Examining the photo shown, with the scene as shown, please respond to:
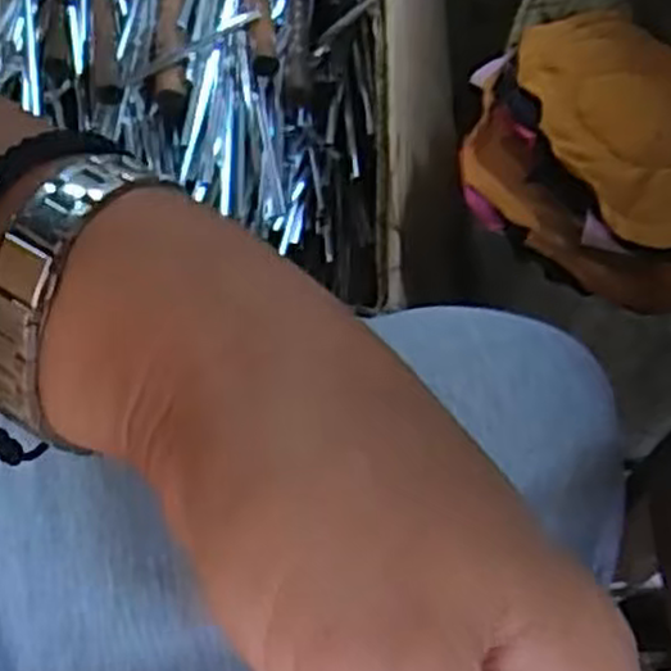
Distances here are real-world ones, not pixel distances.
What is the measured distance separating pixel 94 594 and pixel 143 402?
0.530 feet

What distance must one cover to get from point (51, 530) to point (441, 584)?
0.726ft

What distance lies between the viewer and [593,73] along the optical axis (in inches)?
20.56

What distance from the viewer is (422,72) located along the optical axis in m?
0.650

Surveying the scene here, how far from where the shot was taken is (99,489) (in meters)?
0.324

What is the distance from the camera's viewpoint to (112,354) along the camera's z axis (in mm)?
170

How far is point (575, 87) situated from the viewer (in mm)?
515

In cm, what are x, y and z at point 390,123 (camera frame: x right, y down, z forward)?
(3.1, -12.4, 56.8)

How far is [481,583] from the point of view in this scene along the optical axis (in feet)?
0.430

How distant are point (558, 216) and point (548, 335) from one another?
127mm

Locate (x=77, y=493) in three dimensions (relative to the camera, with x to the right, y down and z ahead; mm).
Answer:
(-92, 56, 323)

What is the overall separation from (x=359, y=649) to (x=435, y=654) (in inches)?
0.41

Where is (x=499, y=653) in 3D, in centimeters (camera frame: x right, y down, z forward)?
(2.4, 4.8, 13.7)

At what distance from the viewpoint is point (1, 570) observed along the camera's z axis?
1.006 feet

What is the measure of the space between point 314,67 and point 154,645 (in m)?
0.434

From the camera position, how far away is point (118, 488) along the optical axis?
324 mm

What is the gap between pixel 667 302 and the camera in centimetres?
48.6
